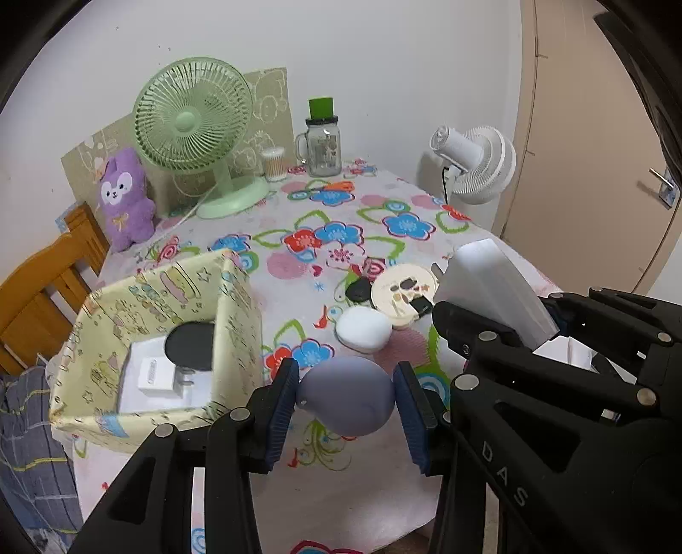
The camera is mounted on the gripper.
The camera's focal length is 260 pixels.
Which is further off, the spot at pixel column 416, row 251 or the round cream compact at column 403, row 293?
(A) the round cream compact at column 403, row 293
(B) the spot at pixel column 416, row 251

(B)

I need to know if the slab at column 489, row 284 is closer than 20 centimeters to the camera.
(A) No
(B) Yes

(B)

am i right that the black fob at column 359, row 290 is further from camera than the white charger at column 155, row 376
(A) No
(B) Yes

(B)

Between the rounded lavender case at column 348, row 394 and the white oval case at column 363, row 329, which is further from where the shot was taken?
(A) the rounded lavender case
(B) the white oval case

(B)

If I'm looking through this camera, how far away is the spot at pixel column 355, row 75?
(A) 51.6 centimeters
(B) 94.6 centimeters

(A)

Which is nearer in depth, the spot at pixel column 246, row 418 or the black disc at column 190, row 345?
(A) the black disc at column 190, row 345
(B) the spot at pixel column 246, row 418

(B)

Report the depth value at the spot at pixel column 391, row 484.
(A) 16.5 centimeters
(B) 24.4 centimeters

(A)

